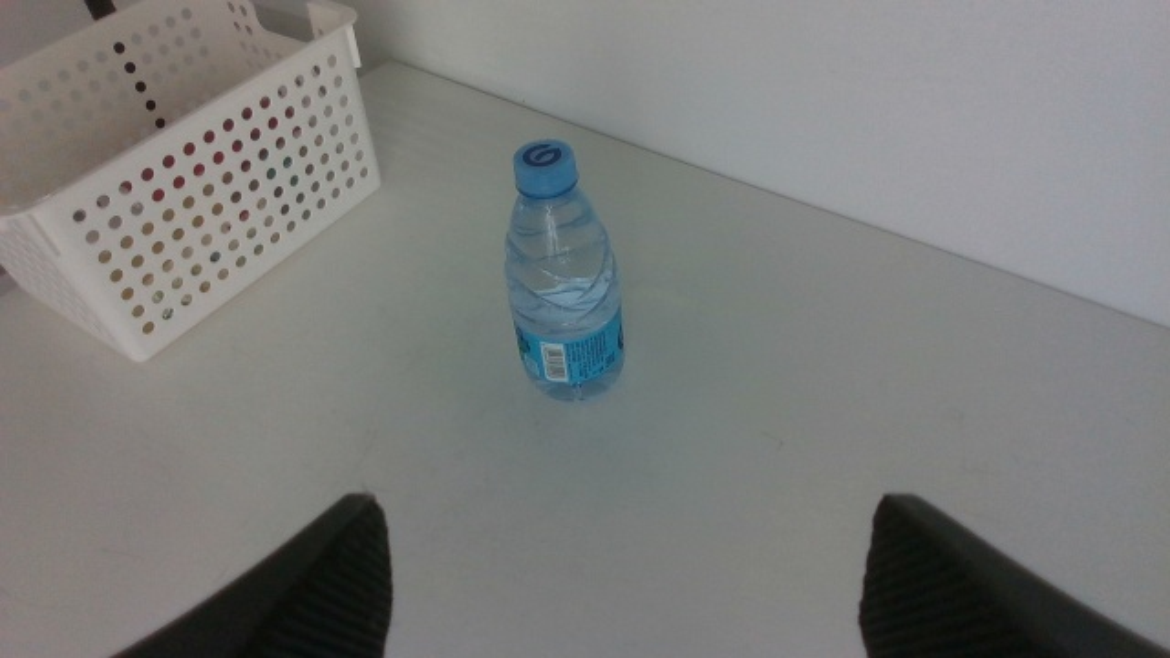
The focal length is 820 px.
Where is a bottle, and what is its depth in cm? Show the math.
Location: (558, 265)
Edges: (507, 279), (615, 261)
Size in the image = √((615 − 507)² + (279 − 261)²) = 109 px
Real size ≈ 6.2 cm
Distance from the camera = focal length × real size ÷ size in the image = 820 × 6.2 ÷ 109 = 46.6 cm
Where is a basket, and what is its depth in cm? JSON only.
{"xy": [189, 147], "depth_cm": 51.5}
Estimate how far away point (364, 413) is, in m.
0.525
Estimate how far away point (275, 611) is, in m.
0.084
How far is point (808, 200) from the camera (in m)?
0.622
